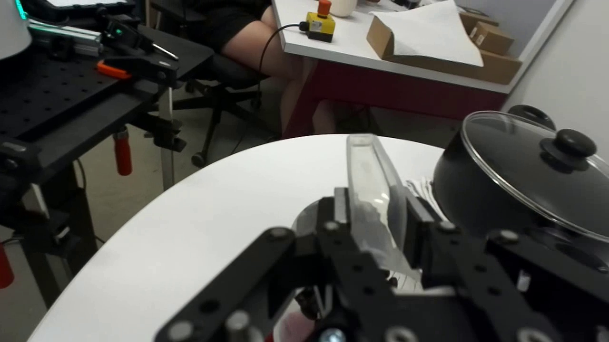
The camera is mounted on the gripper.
[request] In the actual world, the spot at pixel (175,281) is how far from the spot at pixel (100,251)? Round it.
[reply] 8 centimetres
[request] In the actual world, the spot at pixel (116,221) is how far from the spot at pixel (137,157)? Round it.
[reply] 35 centimetres
[request] In the actual world, the spot at pixel (217,62) is how far from the spot at pixel (406,61)? Round it.
[reply] 61 centimetres
